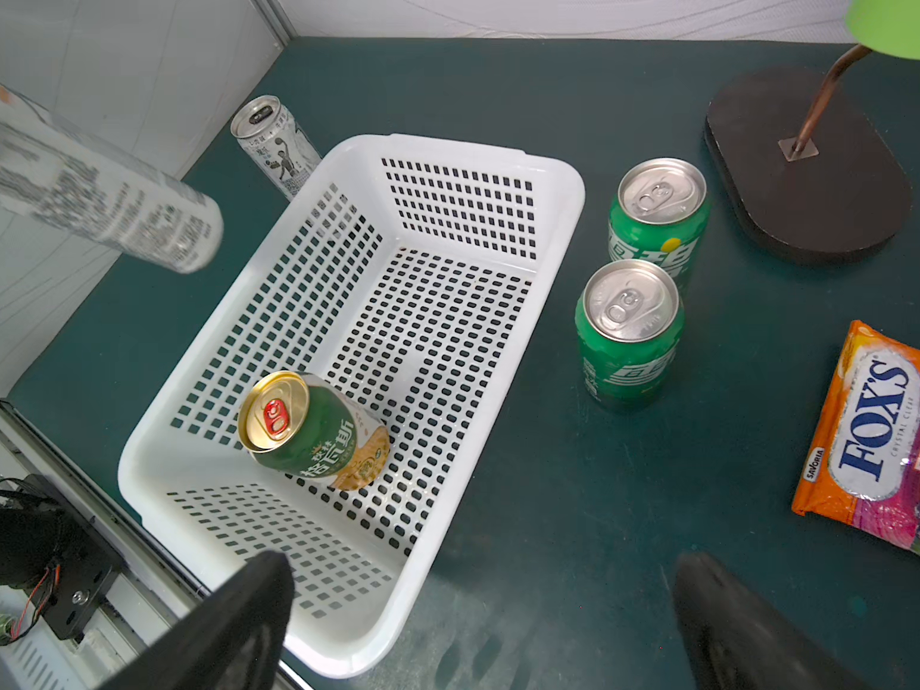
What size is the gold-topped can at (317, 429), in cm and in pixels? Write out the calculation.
True size ≈ 12.2 cm
Endpoints: (241, 405), (389, 452)
Apparent size = √((389 - 241)² + (452 - 405)²) = 155 px
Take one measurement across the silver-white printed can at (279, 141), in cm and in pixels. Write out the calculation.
True size ≈ 5.5 cm
Endpoints: (256, 162), (298, 126)
Apparent size = √((298 - 256)² + (162 - 126)²) = 55 px
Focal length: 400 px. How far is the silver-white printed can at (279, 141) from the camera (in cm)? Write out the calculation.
Depth = focal length · true size / apparent size = 400 · 5.5 / 55 = 40.0 cm
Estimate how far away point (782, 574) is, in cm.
26.5
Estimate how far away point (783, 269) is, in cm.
35.0
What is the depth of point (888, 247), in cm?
33.5
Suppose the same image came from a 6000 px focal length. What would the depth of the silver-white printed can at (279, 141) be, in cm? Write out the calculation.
Depth = focal length · true size / apparent size = 6000 · 5.5 / 55 = 600.0 cm
